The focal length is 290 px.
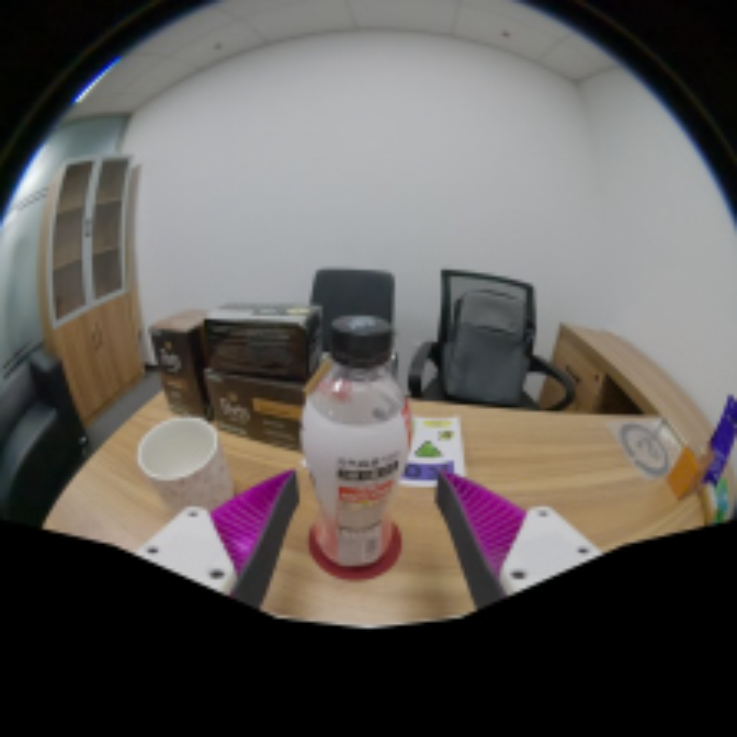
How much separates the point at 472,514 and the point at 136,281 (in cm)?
252.4

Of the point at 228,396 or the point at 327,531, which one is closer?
the point at 327,531

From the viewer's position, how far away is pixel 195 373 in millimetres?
341

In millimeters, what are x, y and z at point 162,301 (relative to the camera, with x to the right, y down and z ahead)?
(-1532, -494, 1686)

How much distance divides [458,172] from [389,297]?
790 millimetres

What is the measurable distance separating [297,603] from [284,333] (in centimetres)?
26.4

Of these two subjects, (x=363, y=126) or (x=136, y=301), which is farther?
(x=136, y=301)

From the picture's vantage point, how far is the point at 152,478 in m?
0.18

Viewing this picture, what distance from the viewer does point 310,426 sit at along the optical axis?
0.15m

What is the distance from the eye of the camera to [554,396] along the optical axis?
44.56 inches

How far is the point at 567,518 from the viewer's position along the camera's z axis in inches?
9.66

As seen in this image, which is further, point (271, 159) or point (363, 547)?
point (271, 159)

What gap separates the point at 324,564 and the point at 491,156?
5.590ft

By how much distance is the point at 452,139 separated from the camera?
3.567 feet

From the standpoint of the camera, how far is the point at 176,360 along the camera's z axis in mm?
335

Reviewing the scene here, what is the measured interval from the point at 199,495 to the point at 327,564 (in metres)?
0.13

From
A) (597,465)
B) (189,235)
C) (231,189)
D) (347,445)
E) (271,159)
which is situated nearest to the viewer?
(347,445)

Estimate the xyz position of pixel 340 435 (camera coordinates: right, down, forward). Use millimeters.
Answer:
(-14, 34, 139)

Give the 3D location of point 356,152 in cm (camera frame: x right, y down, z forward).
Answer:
(-6.3, -111.7, 118.8)

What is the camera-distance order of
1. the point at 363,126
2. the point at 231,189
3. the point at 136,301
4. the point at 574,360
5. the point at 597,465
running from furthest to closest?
the point at 136,301 → the point at 231,189 → the point at 363,126 → the point at 574,360 → the point at 597,465

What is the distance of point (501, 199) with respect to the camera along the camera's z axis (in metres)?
1.20

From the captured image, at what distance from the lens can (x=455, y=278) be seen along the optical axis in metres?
1.10

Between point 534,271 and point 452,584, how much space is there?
158.8 centimetres
